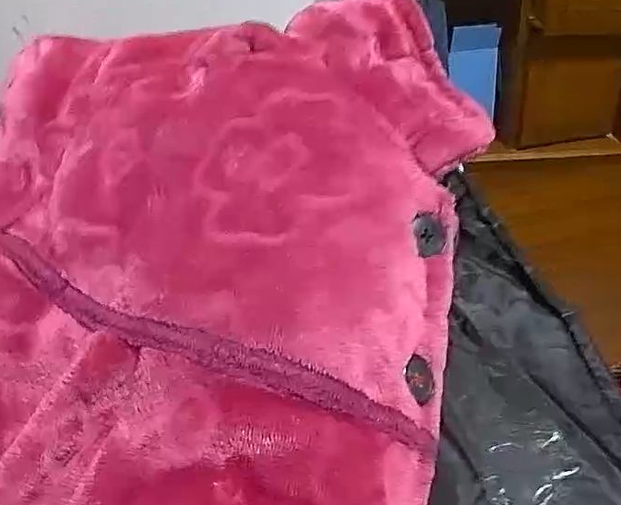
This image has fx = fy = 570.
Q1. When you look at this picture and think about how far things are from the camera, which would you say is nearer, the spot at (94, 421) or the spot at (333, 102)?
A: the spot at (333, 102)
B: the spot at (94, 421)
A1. B

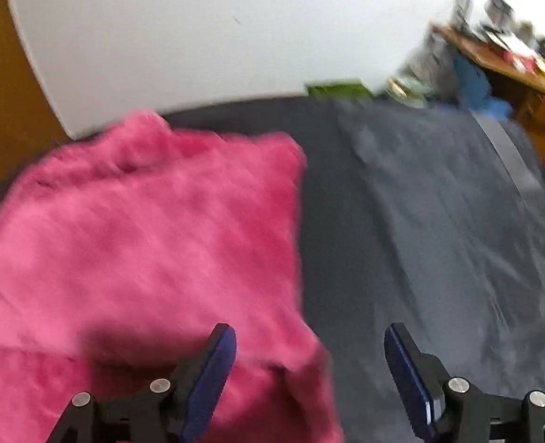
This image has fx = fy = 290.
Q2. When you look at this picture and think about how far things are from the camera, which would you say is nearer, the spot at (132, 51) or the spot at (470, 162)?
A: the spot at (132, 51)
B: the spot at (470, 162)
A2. B

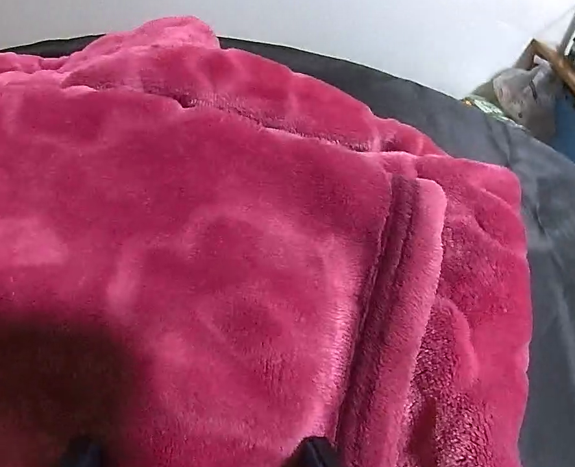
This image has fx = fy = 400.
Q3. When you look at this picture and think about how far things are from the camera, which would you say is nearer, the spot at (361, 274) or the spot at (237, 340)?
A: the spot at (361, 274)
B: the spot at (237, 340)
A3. B

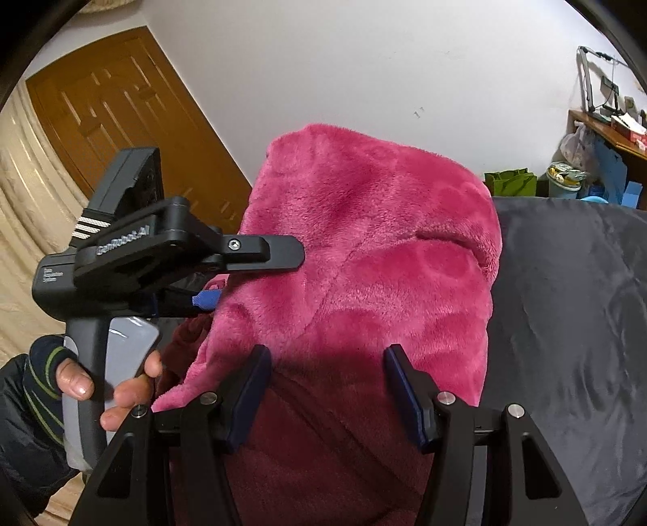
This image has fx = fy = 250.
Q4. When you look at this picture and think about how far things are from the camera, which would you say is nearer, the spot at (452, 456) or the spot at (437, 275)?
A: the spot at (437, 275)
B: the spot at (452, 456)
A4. B

